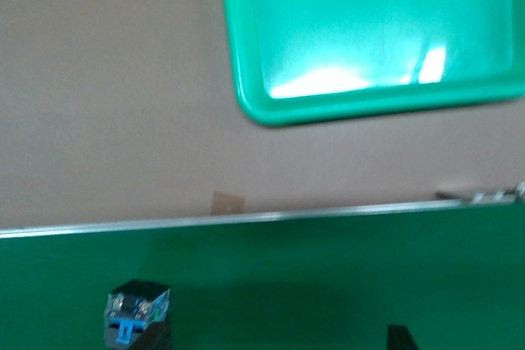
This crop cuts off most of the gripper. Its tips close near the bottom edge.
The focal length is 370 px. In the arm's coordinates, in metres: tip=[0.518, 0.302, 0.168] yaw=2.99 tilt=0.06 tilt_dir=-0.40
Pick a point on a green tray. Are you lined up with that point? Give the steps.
Green tray: at (330, 44)
Where the gripper would land: (298, 268)
Offset right in the picture ≈ 0.025 m
Offset up in the picture ≈ 0.176 m
Picture right, in the arm's axes = (cos(yaw), sin(yaw)) = (cos(2.99), sin(2.99)) = (-0.989, 0.151)
Picture up, in the arm's axes = (-sin(yaw), cos(yaw)) = (-0.151, -0.989)
Move = offset right × picture right + offset up × picture up = 0.025 × (-0.989, 0.151) + 0.176 × (-0.151, -0.989) = (-0.051, -0.170) m
Goal = tip + move = (0.518, 0.302) + (-0.051, -0.170) = (0.467, 0.132) m
Distance to move = √((-0.051)² + (-0.170)²) = 0.177 m
Lined up (within 0.02 m)? 0.177 ≥ 0.02, so no
